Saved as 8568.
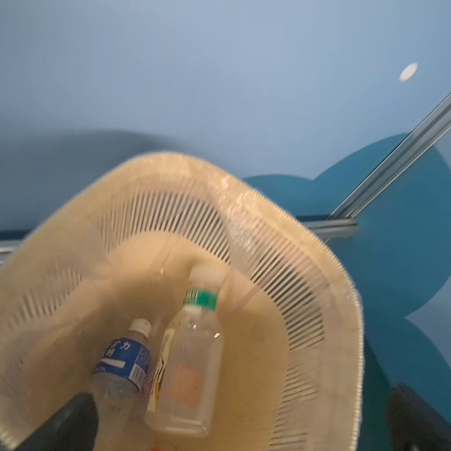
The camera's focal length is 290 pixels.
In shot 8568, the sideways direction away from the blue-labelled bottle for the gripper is right.
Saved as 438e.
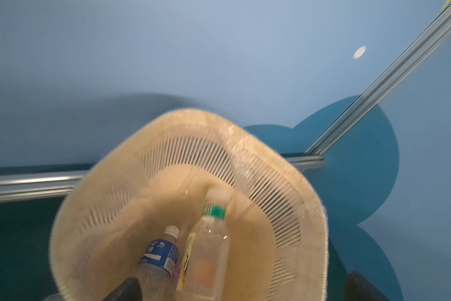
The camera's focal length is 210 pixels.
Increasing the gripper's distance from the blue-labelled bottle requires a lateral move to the right.
